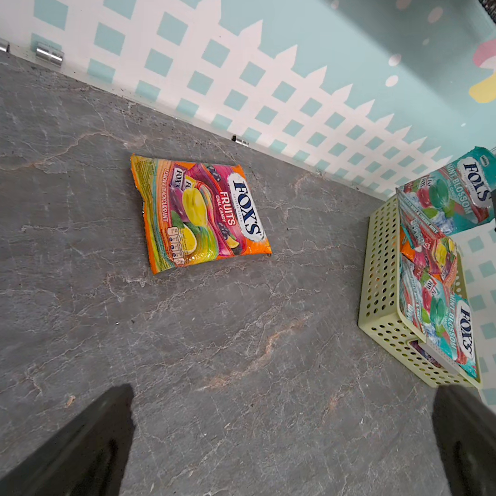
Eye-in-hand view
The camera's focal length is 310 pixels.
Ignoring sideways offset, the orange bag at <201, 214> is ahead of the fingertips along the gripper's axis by 0.29 metres.
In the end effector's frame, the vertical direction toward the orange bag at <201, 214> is down.
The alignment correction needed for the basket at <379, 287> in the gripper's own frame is 0.16 metres to the right and 0.22 metres down.
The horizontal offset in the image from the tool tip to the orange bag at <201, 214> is 0.10 metres to the left.
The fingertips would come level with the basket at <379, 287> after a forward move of 0.35 metres.
